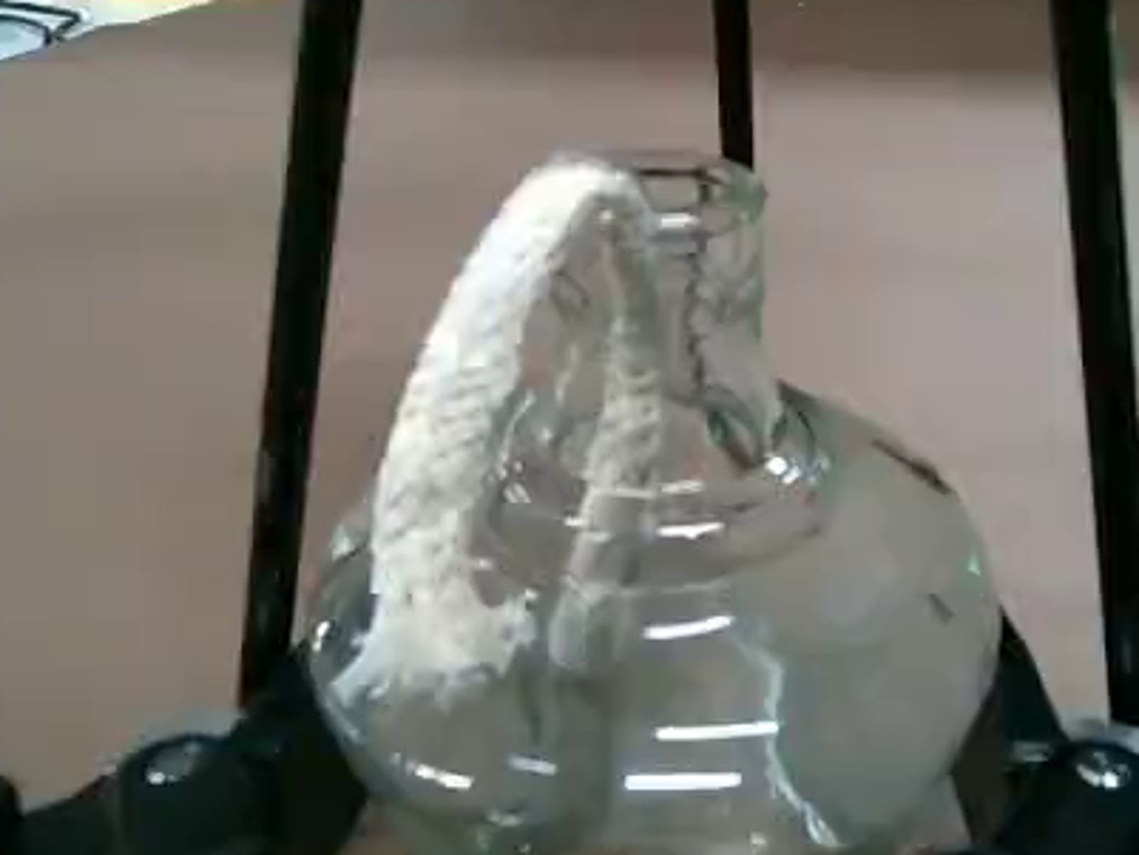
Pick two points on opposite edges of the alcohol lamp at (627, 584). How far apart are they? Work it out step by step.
Physical span ≈ 6.5 cm
Endpoints: (349, 759), (874, 430)
Apparent span = √((874 − 349)² + (759 − 430)²) = 620 px
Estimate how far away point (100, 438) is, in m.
0.24
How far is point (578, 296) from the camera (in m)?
0.11
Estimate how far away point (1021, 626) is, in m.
0.19
